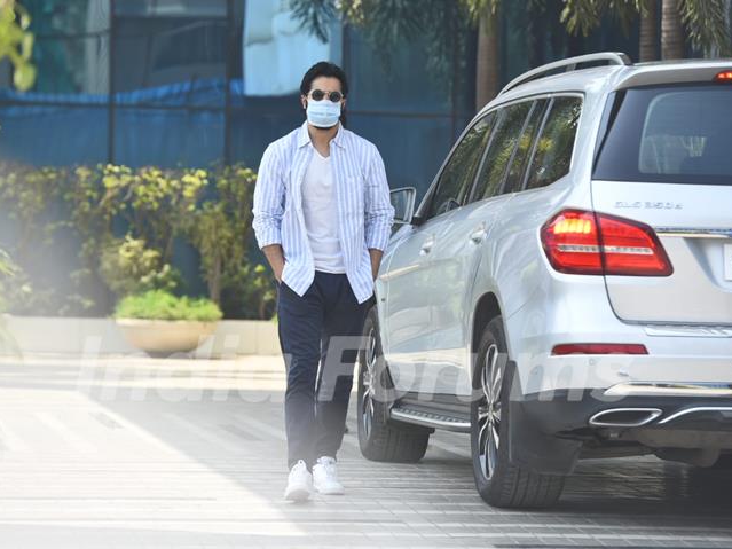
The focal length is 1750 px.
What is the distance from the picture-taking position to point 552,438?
716 centimetres

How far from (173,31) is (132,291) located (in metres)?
4.36

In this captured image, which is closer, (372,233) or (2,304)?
(2,304)

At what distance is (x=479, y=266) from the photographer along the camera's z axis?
26.1 feet

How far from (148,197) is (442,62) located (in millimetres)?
5006

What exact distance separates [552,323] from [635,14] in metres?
15.8

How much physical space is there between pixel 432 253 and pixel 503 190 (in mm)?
824

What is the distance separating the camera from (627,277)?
6851 mm

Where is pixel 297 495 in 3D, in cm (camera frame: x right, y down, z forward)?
(-32, 101, 802)

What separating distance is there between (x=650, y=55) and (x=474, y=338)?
1132cm

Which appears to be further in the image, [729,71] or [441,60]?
[441,60]

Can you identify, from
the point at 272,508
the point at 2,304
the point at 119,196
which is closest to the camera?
the point at 2,304

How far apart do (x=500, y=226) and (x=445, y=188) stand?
1.73 meters

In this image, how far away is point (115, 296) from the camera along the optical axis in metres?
25.0

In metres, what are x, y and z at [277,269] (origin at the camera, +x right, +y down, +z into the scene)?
(-0.42, -0.02, 8.30)

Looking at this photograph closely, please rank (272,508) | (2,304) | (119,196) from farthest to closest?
(119,196), (272,508), (2,304)

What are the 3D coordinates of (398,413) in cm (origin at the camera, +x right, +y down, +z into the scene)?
(17, 74, 938)

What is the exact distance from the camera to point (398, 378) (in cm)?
949

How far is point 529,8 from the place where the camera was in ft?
80.9

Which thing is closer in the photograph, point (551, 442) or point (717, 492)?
point (551, 442)

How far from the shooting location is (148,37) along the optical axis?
25.7 metres

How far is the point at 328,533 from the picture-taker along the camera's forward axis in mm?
7155

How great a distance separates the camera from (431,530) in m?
7.33
